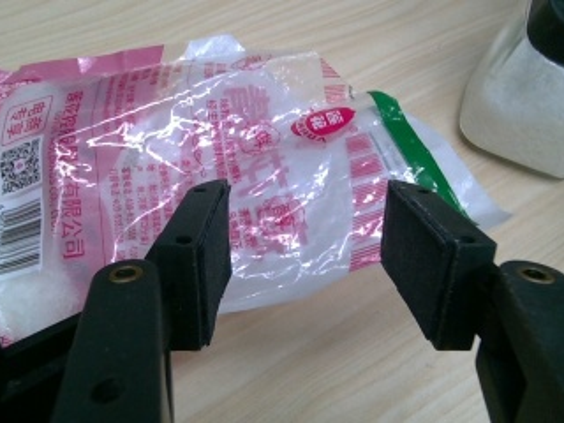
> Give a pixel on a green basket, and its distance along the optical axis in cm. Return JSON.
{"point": null, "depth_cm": null}
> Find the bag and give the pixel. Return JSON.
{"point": [173, 159]}
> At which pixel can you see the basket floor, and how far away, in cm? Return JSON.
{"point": null, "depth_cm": null}
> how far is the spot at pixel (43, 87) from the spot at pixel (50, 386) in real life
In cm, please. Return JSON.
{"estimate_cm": 18}
